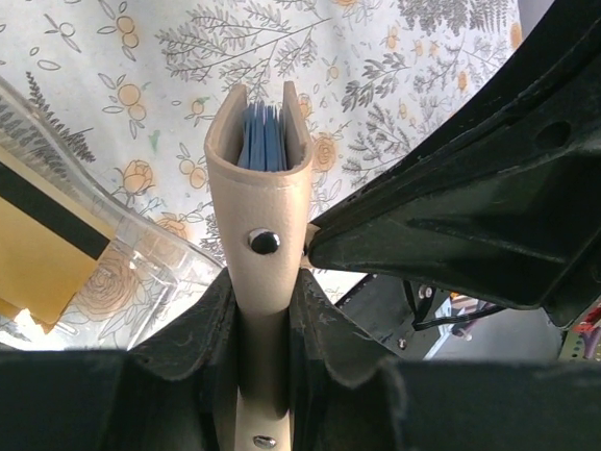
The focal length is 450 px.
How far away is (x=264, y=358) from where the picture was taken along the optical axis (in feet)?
0.36

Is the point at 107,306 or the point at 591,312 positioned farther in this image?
the point at 107,306

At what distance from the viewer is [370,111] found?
1.270ft

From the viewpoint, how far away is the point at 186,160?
0.857 ft

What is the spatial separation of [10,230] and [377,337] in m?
0.30

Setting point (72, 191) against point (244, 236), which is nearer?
point (244, 236)

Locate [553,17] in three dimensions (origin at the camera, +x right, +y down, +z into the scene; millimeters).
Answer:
(71, -58, 128)

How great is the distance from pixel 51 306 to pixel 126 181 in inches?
2.88

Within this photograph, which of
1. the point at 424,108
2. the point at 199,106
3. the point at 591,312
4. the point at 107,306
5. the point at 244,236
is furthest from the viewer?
the point at 424,108

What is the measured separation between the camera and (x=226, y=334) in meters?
0.09

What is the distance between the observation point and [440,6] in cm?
46.5

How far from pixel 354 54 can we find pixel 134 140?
21.0cm

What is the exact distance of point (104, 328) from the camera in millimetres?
229

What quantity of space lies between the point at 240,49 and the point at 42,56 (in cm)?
12.2

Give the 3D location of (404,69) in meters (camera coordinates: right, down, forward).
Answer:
(0.096, -0.146, 0.421)

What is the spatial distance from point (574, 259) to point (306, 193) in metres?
0.09

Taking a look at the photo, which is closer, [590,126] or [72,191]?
[590,126]

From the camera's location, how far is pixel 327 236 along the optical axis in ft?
0.48

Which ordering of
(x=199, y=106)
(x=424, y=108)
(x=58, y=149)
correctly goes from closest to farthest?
(x=58, y=149) → (x=199, y=106) → (x=424, y=108)

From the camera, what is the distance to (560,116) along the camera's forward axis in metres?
0.12

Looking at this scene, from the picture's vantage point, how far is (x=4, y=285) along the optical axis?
7.50 inches

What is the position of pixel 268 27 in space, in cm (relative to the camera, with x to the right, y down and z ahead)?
(-2.2, -13.5, 30.2)

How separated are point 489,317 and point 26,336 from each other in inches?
20.59
